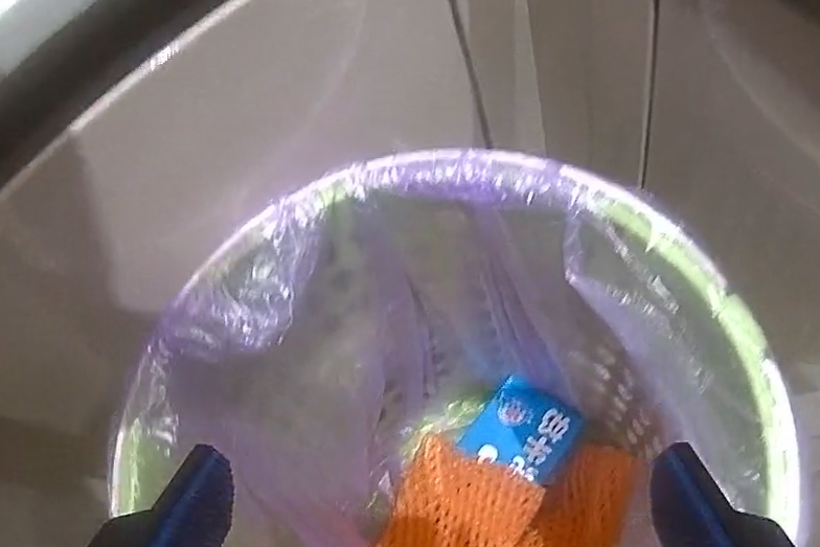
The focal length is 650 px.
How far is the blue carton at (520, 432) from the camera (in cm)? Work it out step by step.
True size ≈ 6.9 cm
Endpoints: (481, 407), (565, 461)
Size in pixels = sqrt((565 - 481)^2 + (461 - 407)^2) = 100 px
Distance from the camera = focal length * true size / size in pixels = 650 * 6.9 / 100 = 44.9 cm
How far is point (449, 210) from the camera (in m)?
0.273
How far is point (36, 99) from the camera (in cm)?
17.4
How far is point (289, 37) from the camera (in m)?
0.226
